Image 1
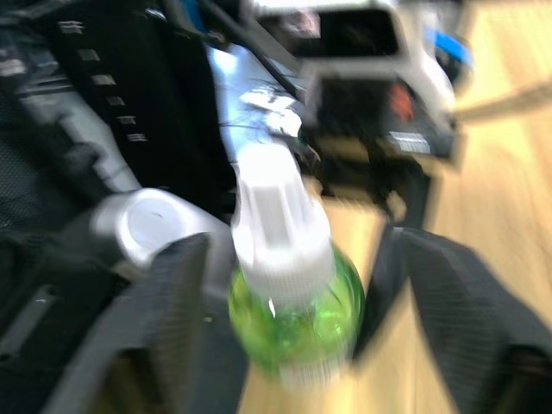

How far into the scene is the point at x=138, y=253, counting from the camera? about 32.7 centimetres
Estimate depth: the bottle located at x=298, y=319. about 10.4 centimetres
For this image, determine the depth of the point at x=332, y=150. about 13.7 centimetres
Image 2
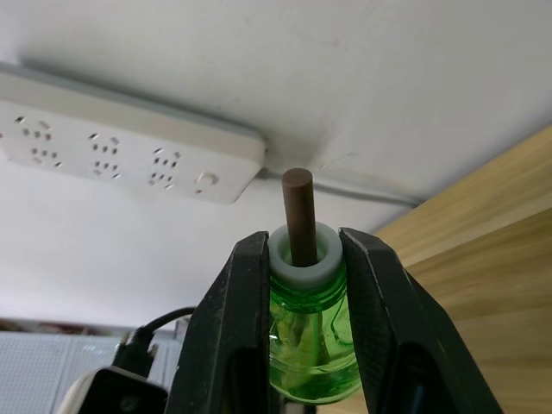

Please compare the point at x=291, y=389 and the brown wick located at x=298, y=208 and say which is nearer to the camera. the brown wick located at x=298, y=208
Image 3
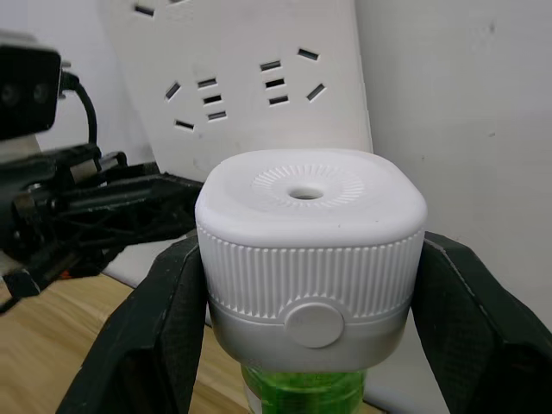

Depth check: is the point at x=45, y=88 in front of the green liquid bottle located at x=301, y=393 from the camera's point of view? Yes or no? no
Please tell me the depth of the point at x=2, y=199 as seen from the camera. about 12.0 centimetres
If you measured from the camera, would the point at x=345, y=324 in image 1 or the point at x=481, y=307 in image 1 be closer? the point at x=481, y=307 in image 1
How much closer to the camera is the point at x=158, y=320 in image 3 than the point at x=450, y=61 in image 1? 8.1 centimetres
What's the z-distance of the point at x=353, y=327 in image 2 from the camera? about 8.7 centimetres
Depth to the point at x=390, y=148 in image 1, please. about 12.7 centimetres
